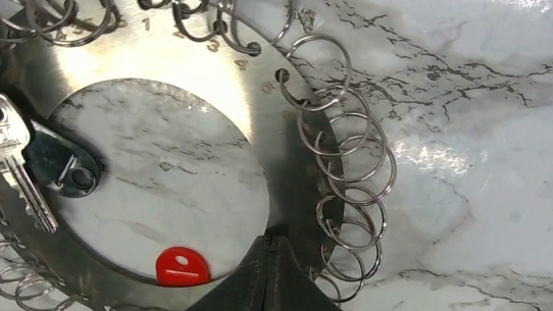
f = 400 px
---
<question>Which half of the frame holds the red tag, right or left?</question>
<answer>left</answer>
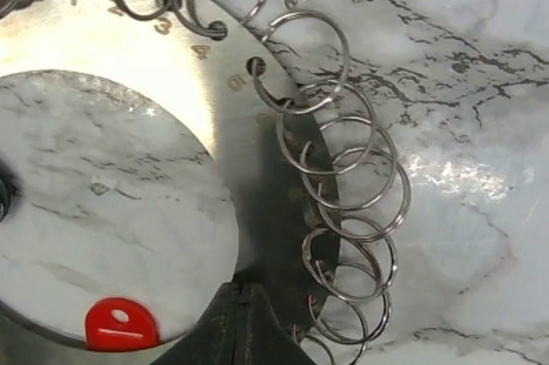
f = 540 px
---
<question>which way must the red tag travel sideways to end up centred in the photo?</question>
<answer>right</answer>
